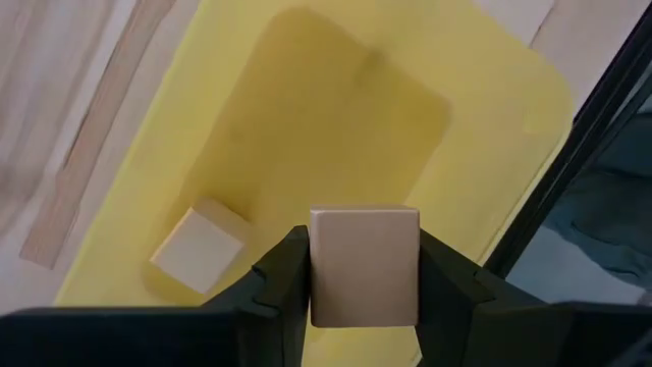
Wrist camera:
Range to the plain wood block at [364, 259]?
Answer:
85 mm, roughly.
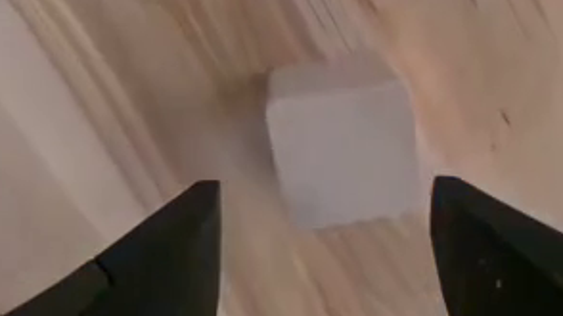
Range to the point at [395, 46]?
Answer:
152 mm, roughly.
